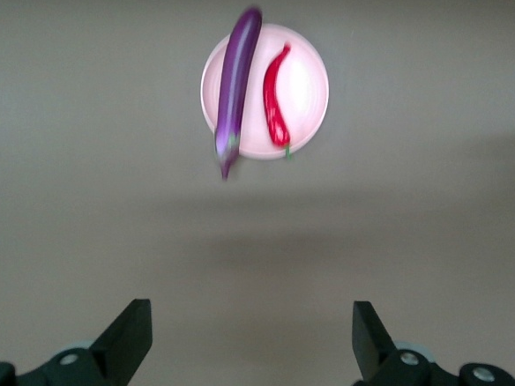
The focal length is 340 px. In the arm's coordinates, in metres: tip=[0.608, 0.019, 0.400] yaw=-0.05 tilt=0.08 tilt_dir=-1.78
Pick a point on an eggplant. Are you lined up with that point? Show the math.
Eggplant: at (236, 85)
Spot straight below the gripper: (272, 176)
Gap right in the image ~ -0.048 m
Gap up in the image ~ 0.142 m
Image right, in the arm's axes = (cos(yaw), sin(yaw)) = (cos(-0.05), sin(-0.05)) = (0.999, -0.050)
Image up, in the arm's axes = (-sin(yaw), cos(yaw)) = (0.050, 0.999)
Move = gap right * image right + gap up * image up = -0.048 * (0.999, -0.050) + 0.142 * (0.050, 0.999) = (-0.041, 0.144) m
New position = tip + move = (0.608, 0.019) + (-0.041, 0.144) = (0.567, 0.163) m
Distance to move = sqrt((-0.041)**2 + 0.144**2) = 0.150 m
Lined up (within 0.02 m)? 0.150 >= 0.02, so no
